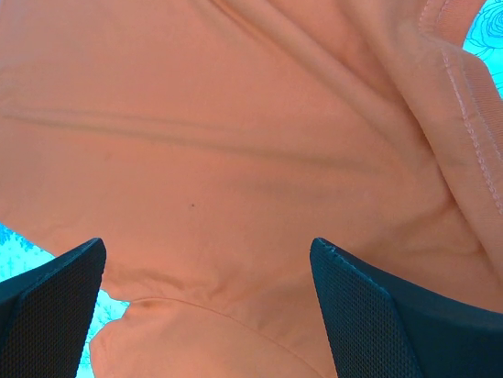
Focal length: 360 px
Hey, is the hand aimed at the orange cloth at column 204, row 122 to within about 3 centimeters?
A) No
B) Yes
A) No
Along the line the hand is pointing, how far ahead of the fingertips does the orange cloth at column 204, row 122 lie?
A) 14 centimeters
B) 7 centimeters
A) 14 centimeters
